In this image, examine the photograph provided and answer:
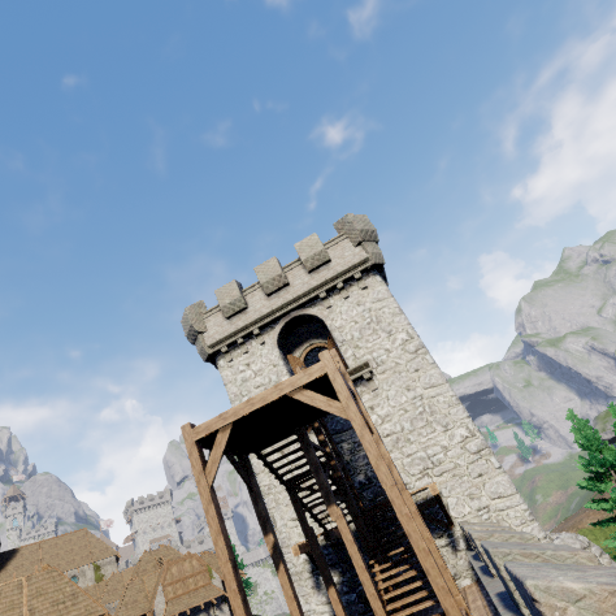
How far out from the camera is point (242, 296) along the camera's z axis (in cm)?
2238

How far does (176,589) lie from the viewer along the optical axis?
1399 inches

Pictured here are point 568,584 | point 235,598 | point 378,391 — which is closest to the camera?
point 568,584

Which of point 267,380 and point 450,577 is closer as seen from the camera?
point 450,577

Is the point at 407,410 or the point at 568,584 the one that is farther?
the point at 407,410

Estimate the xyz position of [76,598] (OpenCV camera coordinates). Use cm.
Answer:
(-1194, 1495, 1920)

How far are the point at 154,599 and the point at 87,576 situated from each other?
25.1m

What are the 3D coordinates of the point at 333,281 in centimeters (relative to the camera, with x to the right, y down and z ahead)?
(121, -127, 2187)

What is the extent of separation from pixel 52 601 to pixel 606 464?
3282cm

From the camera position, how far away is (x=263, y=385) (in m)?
20.9

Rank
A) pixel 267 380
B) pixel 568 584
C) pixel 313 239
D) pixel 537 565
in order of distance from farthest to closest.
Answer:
pixel 313 239
pixel 267 380
pixel 537 565
pixel 568 584

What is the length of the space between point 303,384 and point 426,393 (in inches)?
421

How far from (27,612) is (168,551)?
31.2 metres

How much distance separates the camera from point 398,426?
1830cm

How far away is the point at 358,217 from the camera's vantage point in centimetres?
2278

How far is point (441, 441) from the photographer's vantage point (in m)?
17.6

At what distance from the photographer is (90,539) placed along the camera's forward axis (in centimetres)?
5511

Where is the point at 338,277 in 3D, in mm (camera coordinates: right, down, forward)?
(1474, -1465, 21851)

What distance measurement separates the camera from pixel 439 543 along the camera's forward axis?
15.9 meters

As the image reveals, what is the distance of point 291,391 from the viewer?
31.5 feet

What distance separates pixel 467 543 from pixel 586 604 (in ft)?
48.2

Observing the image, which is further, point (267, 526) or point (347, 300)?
point (347, 300)

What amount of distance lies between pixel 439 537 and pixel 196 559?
1230 inches
